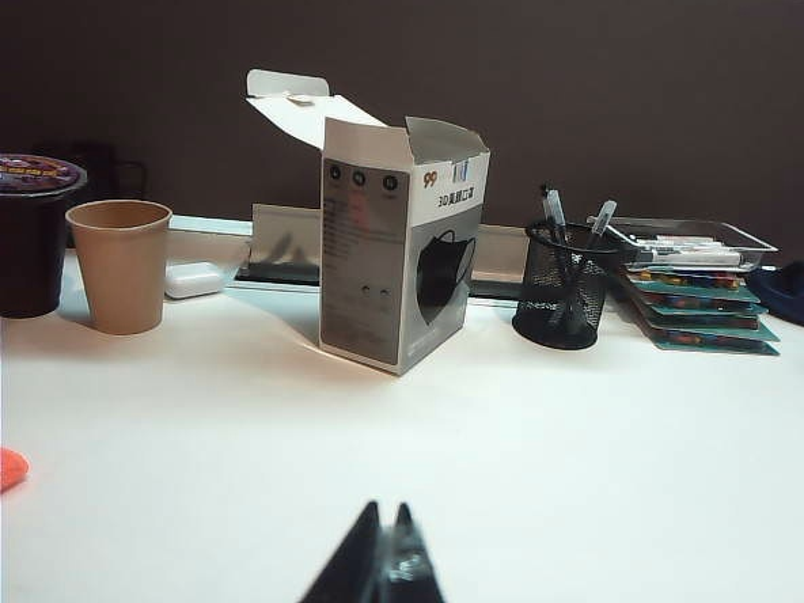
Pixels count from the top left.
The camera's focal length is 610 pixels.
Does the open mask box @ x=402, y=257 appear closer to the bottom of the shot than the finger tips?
no
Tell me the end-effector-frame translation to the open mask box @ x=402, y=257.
left 26 millimeters; down 127 millimeters; forward 340 millimeters
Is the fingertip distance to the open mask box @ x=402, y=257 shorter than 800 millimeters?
yes
